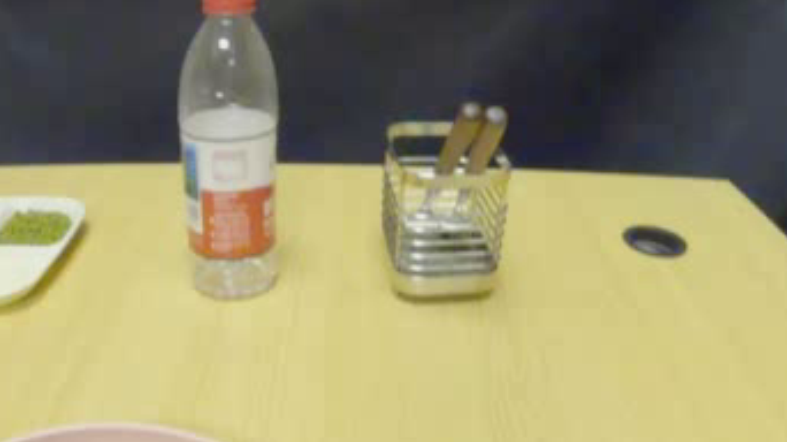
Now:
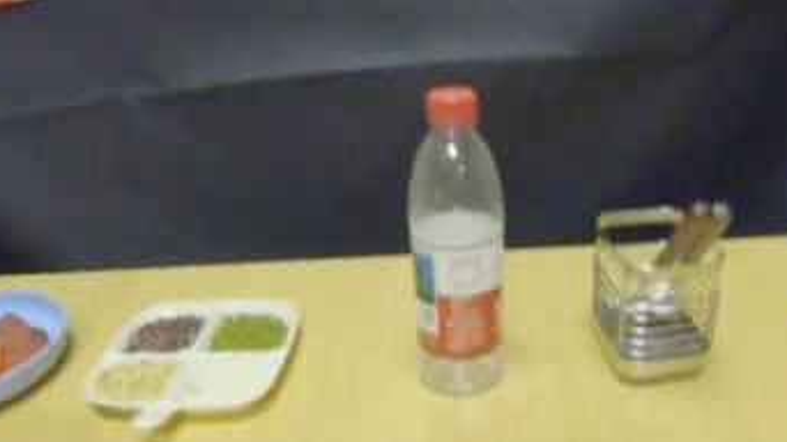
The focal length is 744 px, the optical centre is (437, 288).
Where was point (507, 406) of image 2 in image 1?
[272, 314]
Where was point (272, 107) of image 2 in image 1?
[100, 13]
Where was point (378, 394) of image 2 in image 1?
[145, 294]
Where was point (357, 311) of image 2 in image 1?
[145, 213]
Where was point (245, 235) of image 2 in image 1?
[61, 144]
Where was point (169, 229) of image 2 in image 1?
out of view
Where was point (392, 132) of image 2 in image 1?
hidden
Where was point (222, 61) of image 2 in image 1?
out of view
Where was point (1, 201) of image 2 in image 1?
out of view
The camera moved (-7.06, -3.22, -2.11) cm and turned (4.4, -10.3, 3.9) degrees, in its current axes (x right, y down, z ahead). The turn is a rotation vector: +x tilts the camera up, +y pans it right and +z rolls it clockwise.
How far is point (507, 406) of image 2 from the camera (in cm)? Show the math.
Same point in image 1: (272, 314)
Lens distortion: too large to triangulate
Depth by eye ≈ 51.4 cm
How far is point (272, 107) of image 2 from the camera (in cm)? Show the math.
Same point in image 1: (100, 13)
Lens distortion: too large to triangulate
Depth by eye ≈ 79.5 cm
